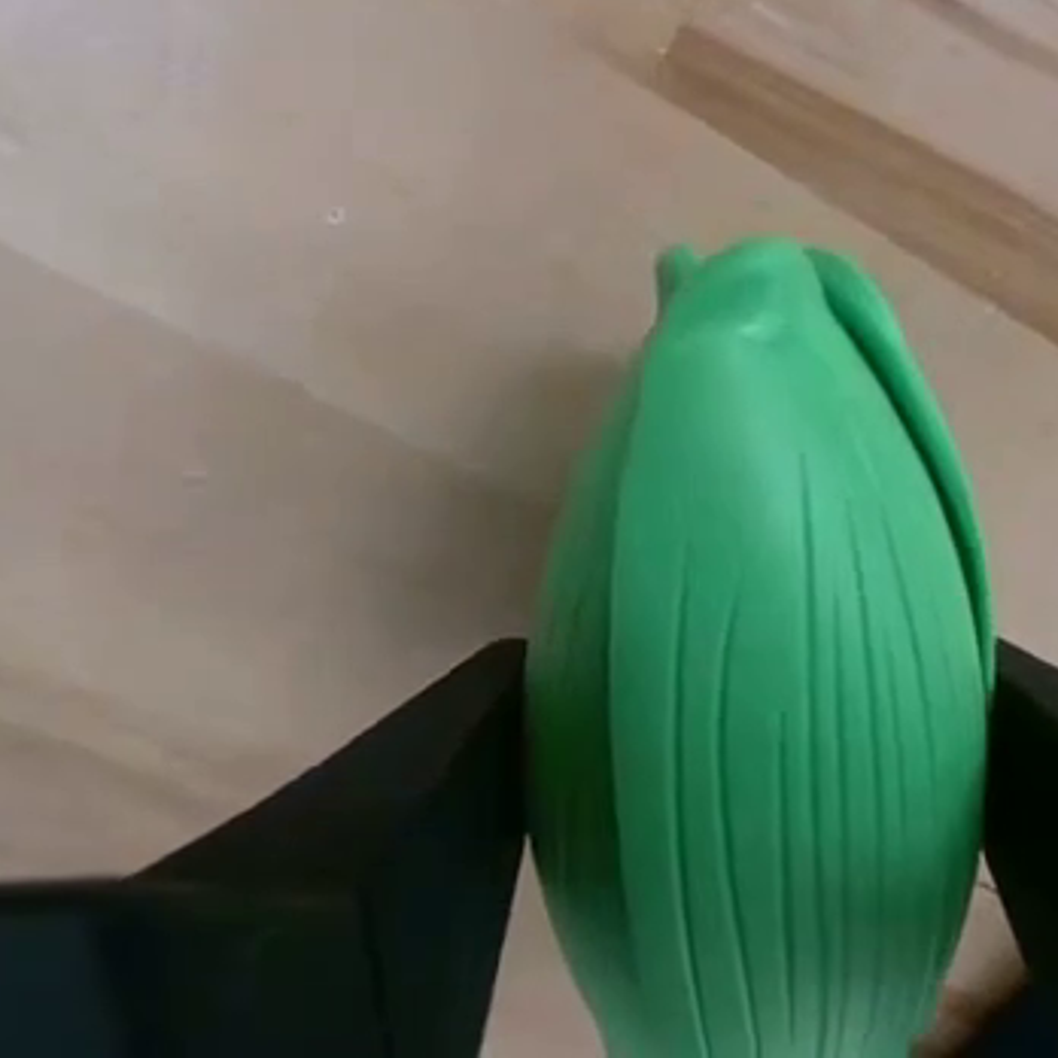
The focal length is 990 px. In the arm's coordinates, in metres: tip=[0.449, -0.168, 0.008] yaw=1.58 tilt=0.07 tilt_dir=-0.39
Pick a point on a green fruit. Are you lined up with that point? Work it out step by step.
Green fruit: pixel (764, 694)
Spot straight below the gripper: (758, 681)
Error right in the picture ≈ -0.002 m
Error up in the picture ≈ 0.016 m
Picture right, in the arm's axes = (cos(yaw), sin(yaw)) = (cos(1.58), sin(1.58)) = (-0.009, 1.000)
Picture up, in the arm's axes = (-sin(yaw), cos(yaw)) = (-1.000, -0.009)
Move = error right × picture right + error up × picture up = -0.002 × (-0.009, 1.000) + 0.016 × (-1.000, -0.009) = (-0.016, -0.002) m
Goal = tip + move = (0.449, -0.168) + (-0.016, -0.002) = (0.433, -0.170) m
Distance to move = √((-0.016)² + (-0.002)²) = 0.016 m
Lined up (within 0.02 m)? 0.016 < 0.02, so yes
